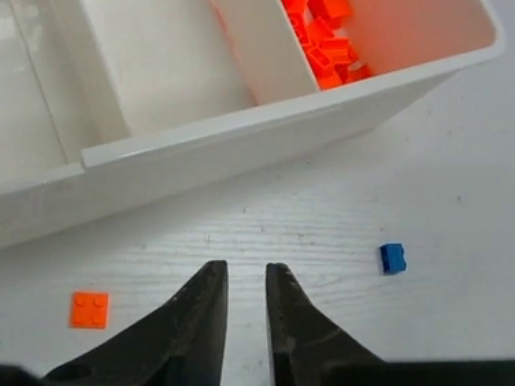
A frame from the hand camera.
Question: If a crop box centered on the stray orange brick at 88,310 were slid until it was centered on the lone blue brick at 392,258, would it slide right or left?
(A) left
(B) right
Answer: B

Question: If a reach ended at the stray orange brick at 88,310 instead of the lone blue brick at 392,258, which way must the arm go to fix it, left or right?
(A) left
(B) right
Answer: B

